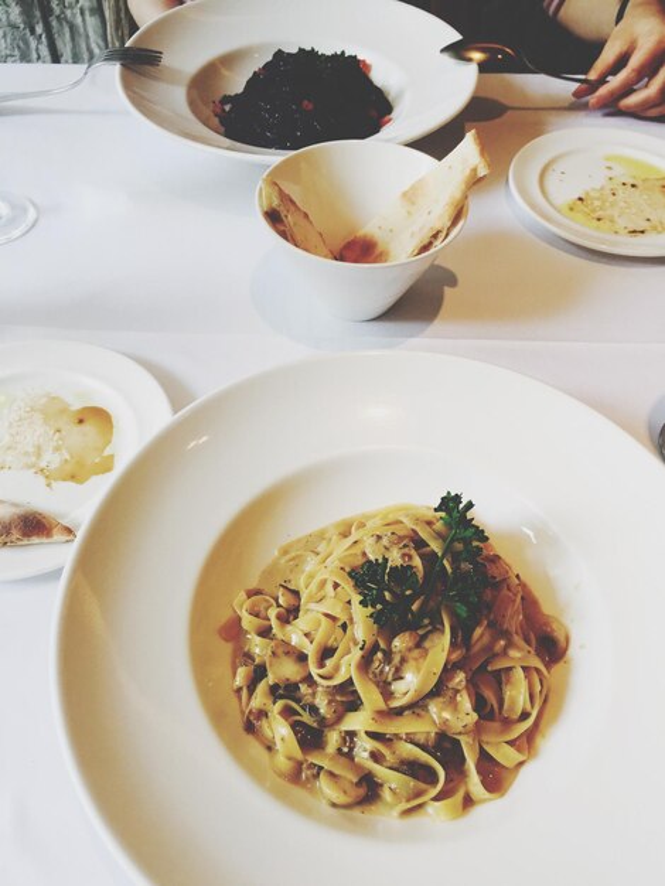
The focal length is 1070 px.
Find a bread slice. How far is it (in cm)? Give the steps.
Pixel: (420, 210)
Opposite edges: (360, 262), (484, 153)
Size in pixels = sqrt((484 - 360)**2 + (262 - 153)**2) = 165 px
Physical size ~ 9.2 cm
Depth = focal length * physical size / size in pixels = 1070 * 9.2 / 165 = 59.7 cm
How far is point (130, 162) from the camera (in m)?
0.733
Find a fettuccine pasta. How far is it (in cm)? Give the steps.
Pixel: (392, 664)
Opposite edges: (234, 605), (536, 721)
Size in pixels = sqrt((536 - 234)**2 + (721 - 605)**2) = 324 px
Physical size ~ 14.5 cm
Depth = focal length * physical size / size in pixels = 1070 * 14.5 / 324 = 47.9 cm
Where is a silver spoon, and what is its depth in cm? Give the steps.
Pixel: (505, 57)
Opposite edges: (443, 47), (606, 82)
Size in pixels = sqrt((606 - 443)**2 + (82 - 47)**2) = 167 px
Physical size ~ 11.4 cm
Depth = focal length * physical size / size in pixels = 1070 * 11.4 / 167 = 73.0 cm
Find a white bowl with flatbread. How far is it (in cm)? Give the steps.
Pixel: (367, 217)
Opposite edges: (276, 245), (486, 171)
Size in pixels = sqrt((486 - 276)**2 + (245 - 171)**2) = 223 px
Physical size ~ 12.6 cm
Depth = focal length * physical size / size in pixels = 1070 * 12.6 / 223 = 60.5 cm
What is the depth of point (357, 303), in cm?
59.8
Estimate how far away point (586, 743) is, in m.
0.447
